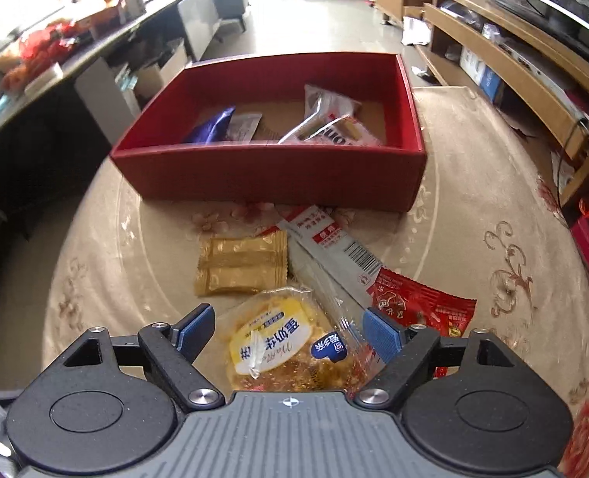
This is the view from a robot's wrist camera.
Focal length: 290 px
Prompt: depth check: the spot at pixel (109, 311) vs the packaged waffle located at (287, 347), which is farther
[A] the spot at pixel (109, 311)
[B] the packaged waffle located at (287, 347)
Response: A

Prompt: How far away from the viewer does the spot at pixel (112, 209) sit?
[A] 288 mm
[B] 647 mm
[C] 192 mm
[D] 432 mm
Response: A

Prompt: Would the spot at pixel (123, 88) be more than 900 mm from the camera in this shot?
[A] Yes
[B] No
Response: B

